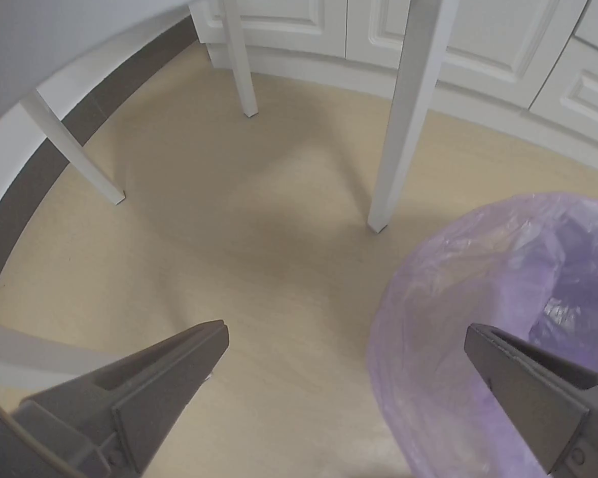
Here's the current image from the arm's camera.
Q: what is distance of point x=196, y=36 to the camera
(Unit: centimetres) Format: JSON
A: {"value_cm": 72.8}
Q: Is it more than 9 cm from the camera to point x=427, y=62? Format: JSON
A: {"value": true}
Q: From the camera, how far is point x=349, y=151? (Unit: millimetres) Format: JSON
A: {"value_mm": 463}
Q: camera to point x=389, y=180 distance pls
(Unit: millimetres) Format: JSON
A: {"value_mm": 270}
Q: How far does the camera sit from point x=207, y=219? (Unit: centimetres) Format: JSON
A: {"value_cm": 43.9}
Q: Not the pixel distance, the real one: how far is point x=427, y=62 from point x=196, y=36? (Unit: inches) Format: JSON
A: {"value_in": 36.9}
